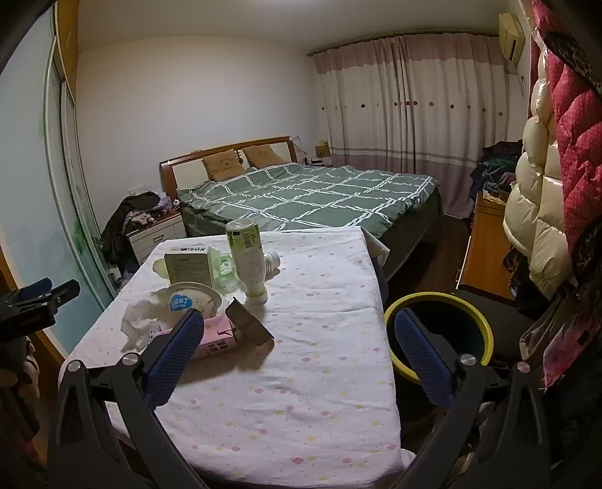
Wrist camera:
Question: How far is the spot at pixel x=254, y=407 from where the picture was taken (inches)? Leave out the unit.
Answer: 9.1

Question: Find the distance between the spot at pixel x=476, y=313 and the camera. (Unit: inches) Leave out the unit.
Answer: 14.2

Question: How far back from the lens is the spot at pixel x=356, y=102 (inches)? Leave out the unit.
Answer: 114.1

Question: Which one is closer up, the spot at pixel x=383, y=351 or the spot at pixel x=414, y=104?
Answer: spot at pixel x=383, y=351

